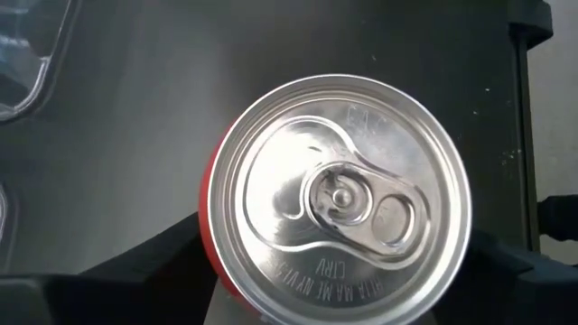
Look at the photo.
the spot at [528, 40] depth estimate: 8.6 inches.
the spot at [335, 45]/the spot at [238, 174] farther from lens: The spot at [335, 45].
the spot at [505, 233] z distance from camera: 7.4 inches.
